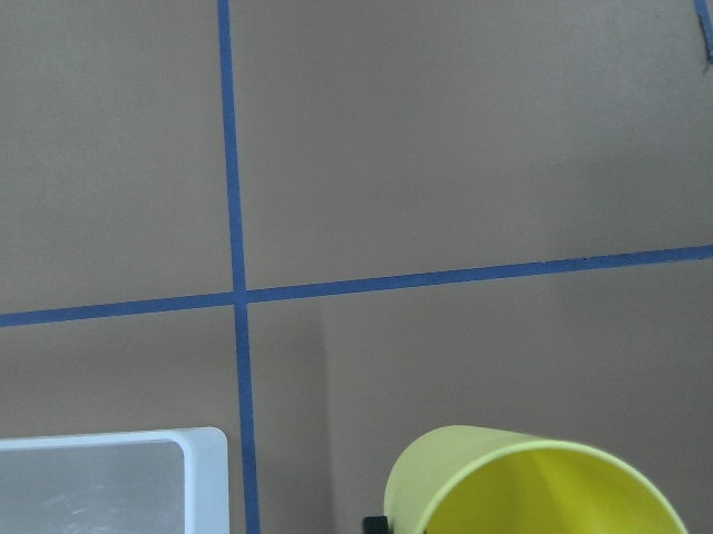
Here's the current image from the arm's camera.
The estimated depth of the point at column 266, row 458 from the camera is 376mm.
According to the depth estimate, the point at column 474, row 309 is 390mm from the camera.
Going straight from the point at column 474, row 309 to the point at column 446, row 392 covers 65mm.
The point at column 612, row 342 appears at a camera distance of 383mm.
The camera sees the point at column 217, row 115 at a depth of 426mm.
